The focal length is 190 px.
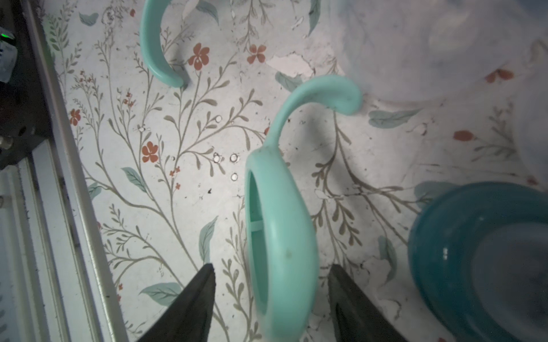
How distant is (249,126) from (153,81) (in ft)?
0.304

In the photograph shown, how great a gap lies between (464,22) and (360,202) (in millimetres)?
108

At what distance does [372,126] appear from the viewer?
10.9 cm

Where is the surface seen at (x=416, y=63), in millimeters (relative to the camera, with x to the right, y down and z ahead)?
(81, -54, 107)

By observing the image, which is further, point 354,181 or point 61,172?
point 61,172

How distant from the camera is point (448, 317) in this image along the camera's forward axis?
0.081 metres

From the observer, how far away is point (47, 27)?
19.8 centimetres

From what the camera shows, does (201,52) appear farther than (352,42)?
Yes

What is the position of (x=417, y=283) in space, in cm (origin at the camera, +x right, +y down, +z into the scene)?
(6.8, 5.0, 8.9)

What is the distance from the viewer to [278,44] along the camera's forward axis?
5.13 inches

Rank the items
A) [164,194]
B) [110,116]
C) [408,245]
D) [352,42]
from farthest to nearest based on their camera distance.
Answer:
[110,116] > [164,194] > [352,42] > [408,245]

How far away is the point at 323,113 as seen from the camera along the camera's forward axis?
0.383ft

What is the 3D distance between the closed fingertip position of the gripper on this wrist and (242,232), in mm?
34

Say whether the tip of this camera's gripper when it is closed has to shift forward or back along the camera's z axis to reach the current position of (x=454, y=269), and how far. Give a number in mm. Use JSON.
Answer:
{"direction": "back", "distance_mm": 17}

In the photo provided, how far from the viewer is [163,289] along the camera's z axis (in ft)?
0.425

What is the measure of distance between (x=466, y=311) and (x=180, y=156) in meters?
0.168

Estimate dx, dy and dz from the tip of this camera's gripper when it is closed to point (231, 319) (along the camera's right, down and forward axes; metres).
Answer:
(-0.025, 0.035, 0.021)

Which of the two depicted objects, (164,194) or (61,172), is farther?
(61,172)

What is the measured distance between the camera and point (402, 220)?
0.100 meters

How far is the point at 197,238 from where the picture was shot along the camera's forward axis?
5.03 inches

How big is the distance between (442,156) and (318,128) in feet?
0.212

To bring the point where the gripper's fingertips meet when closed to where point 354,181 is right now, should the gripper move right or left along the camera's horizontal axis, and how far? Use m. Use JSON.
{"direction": "right", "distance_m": 0.046}

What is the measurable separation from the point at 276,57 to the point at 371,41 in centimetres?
5.8

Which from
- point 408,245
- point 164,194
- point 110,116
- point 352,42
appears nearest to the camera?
point 408,245

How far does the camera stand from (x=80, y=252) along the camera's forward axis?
0.511 feet

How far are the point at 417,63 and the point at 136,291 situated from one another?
0.225 metres

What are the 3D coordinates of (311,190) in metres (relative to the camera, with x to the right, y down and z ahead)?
(0.024, 0.013, 0.113)
